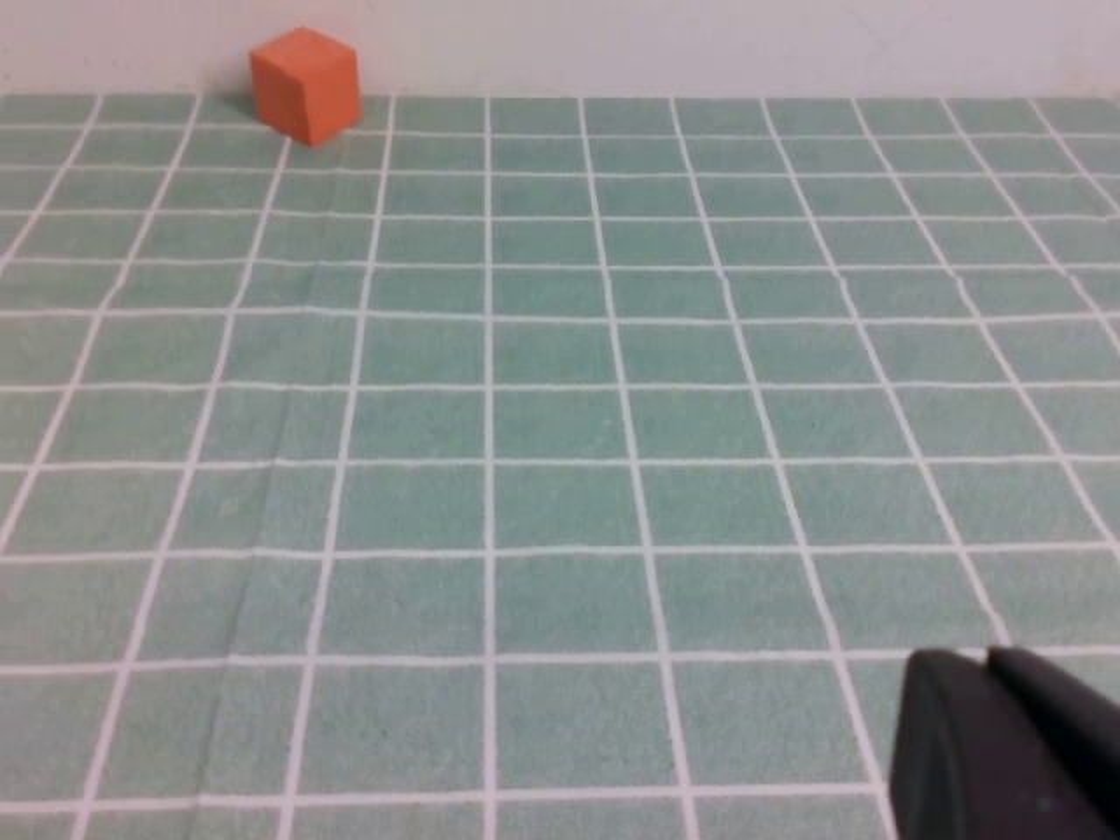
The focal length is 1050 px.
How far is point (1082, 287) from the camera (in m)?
0.46
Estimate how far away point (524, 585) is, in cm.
31.4
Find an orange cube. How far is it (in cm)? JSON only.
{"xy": [307, 83], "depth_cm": 49.2}
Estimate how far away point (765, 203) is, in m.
0.50
